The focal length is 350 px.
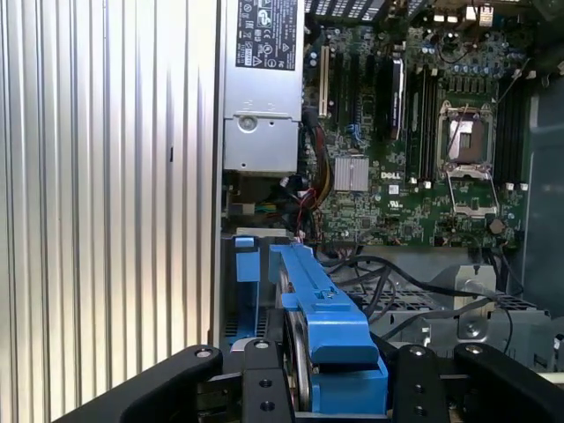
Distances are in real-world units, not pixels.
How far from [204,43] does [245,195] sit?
0.23m

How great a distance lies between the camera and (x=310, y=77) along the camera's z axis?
44.6cm

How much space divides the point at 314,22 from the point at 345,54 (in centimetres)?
8.3

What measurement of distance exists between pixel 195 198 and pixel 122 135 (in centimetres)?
12.7

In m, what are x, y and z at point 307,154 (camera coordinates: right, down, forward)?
(0.033, -0.077, 0.433)

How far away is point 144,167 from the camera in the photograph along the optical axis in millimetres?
462

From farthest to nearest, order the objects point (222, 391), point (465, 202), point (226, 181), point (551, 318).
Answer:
point (465, 202)
point (551, 318)
point (226, 181)
point (222, 391)

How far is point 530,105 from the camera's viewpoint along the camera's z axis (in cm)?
47.4

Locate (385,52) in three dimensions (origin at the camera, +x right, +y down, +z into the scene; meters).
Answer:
(0.135, -0.214, 0.452)

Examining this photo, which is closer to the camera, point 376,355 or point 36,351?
point 376,355

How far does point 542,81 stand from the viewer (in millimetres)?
452

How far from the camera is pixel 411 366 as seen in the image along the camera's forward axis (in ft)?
0.33

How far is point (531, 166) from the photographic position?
18.54 inches

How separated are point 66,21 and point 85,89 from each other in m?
0.09

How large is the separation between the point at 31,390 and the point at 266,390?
20.39 inches

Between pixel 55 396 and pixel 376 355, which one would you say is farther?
pixel 55 396

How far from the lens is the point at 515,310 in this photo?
0.40m

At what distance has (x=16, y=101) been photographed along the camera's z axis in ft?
1.49

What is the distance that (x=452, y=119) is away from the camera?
0.46 metres

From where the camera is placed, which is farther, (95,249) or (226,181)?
(95,249)

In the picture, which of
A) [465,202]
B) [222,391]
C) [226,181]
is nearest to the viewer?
[222,391]

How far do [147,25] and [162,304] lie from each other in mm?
368

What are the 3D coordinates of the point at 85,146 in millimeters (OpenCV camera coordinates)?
(-260, -93, 460)
